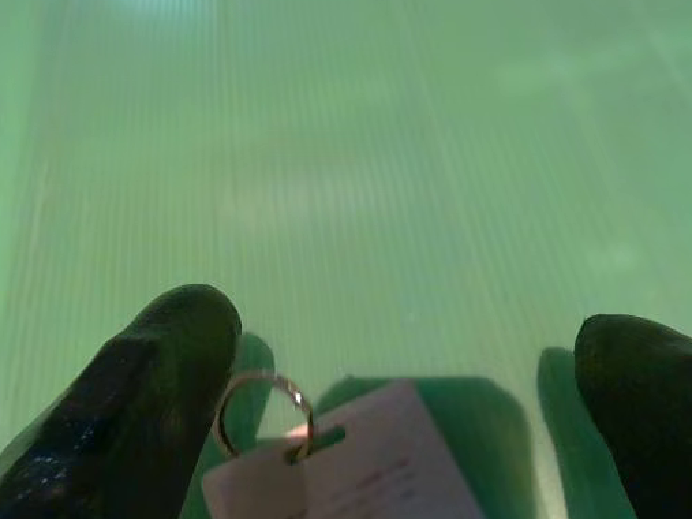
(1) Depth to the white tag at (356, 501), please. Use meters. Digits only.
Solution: 0.108
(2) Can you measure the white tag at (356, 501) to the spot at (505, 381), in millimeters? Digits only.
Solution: 43
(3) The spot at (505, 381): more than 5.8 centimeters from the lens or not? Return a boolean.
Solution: true
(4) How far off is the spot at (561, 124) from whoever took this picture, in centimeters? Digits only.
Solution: 16.3
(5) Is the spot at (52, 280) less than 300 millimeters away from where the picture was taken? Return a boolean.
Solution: true
